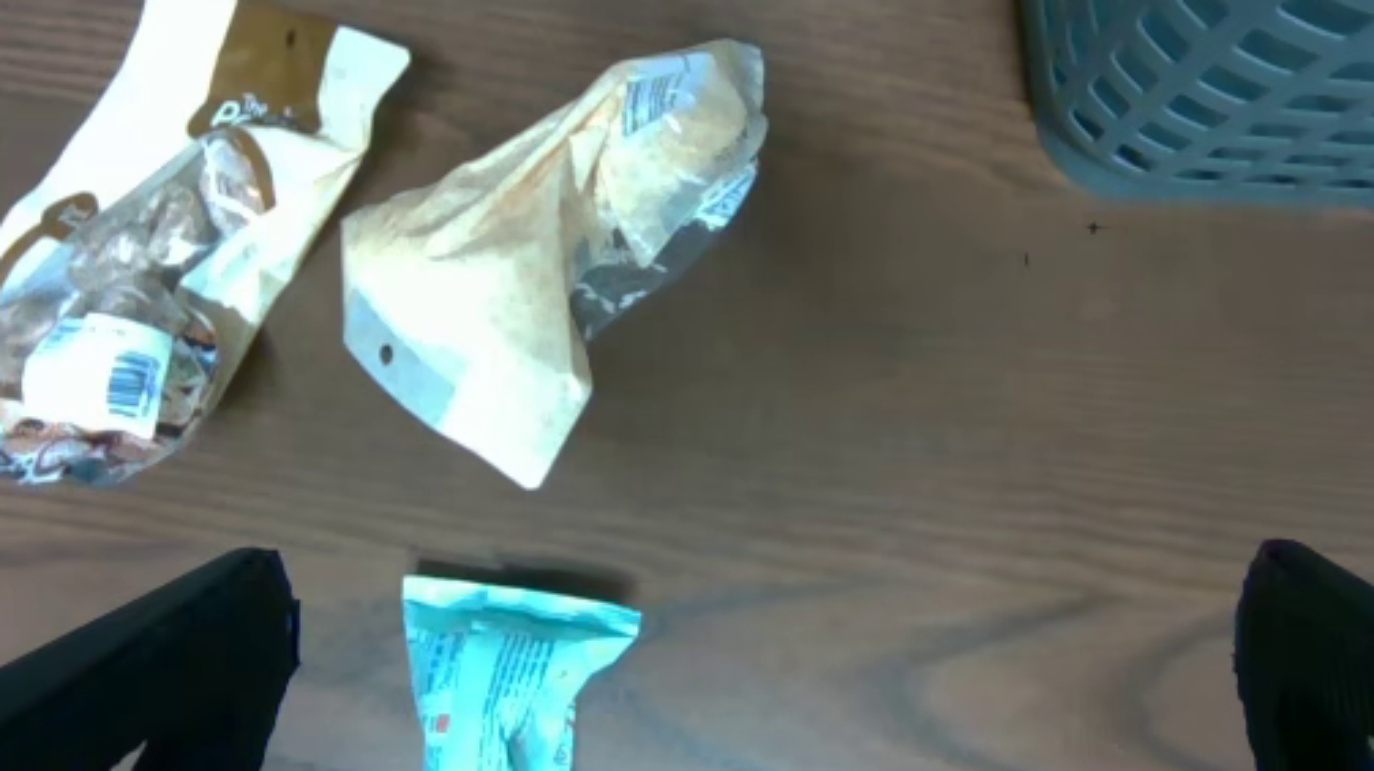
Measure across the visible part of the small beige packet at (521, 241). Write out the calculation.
Actual span ≈ 17.1 cm
Endpoints: (403, 406), (655, 57)
Apparent span = √((655 − 403)² + (406 − 57)²) = 430 px
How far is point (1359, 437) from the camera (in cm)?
38.8
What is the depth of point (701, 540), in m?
0.349
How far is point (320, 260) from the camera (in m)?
0.369
